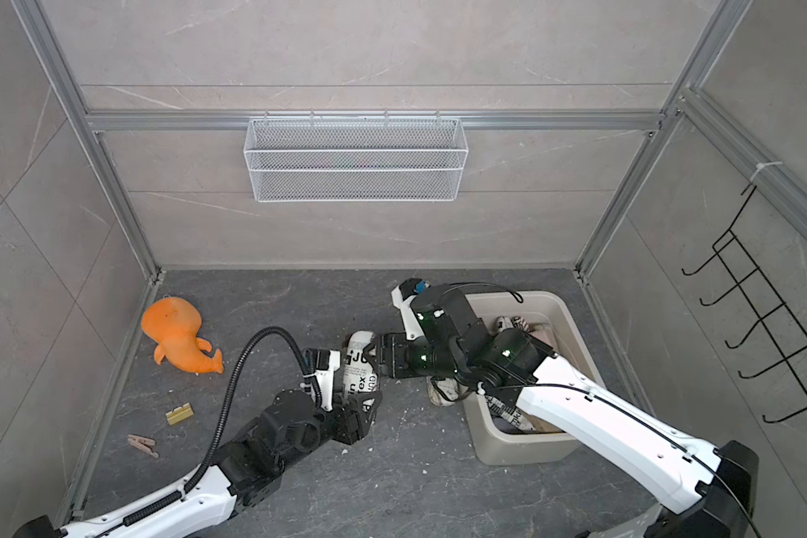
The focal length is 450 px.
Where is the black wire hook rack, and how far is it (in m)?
(752, 277), 0.736 m
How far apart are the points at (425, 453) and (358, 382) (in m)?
0.279
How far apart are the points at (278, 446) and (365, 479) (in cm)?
34.2
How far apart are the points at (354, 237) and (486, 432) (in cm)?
62.4
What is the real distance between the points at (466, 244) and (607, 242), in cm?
35.5
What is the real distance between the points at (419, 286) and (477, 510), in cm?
45.5
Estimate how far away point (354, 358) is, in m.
0.757
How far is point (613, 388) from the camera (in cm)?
100.8
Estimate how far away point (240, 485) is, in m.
0.562
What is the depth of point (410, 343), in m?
0.660
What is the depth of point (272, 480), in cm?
59.0
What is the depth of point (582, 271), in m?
1.257
